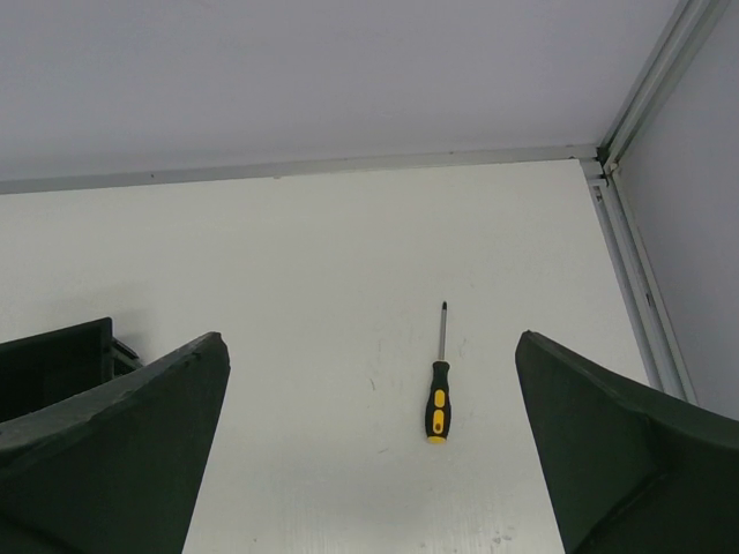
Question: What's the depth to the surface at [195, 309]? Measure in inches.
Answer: About 22.6 inches.

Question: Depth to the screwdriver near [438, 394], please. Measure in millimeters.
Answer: That's 499 millimeters.

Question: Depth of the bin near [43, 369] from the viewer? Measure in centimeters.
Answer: 52.3 centimeters.

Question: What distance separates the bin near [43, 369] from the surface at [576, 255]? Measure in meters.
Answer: That's roughly 0.604 meters.

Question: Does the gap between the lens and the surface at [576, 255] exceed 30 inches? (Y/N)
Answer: N

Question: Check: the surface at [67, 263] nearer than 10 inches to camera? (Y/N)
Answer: N

